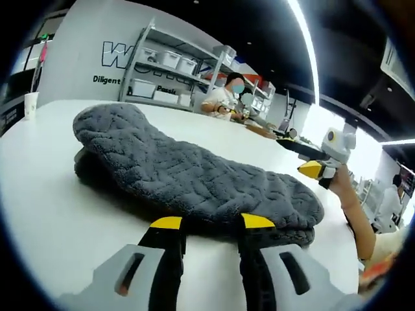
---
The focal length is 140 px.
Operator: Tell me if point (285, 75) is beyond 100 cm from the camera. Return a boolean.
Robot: True
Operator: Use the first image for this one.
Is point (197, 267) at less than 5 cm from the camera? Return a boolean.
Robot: False
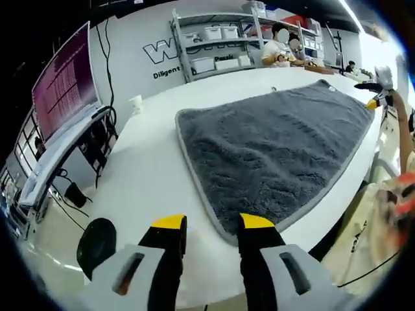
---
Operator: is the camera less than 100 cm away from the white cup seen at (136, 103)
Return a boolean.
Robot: True
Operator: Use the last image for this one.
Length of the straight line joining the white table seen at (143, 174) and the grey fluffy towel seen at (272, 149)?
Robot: Around 22 cm.
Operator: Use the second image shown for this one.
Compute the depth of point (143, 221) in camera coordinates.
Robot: That's 15 cm.
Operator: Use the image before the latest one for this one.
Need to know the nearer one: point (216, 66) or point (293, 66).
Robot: Point (216, 66).
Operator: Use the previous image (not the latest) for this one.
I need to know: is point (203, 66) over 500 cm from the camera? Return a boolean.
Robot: False
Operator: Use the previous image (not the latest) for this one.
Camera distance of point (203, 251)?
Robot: Close to 10 cm.
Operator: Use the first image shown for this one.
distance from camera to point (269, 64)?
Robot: The camera is 318 cm from point (269, 64).
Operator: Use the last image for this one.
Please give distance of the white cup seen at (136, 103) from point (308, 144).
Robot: ~68 cm
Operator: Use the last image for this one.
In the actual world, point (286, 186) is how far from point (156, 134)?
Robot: Just about 31 cm.
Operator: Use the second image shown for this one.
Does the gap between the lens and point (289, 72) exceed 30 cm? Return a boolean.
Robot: True
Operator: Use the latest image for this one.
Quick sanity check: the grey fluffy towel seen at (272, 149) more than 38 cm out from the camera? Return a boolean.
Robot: False
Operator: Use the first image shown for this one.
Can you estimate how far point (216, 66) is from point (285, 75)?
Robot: Estimated: 285 cm.
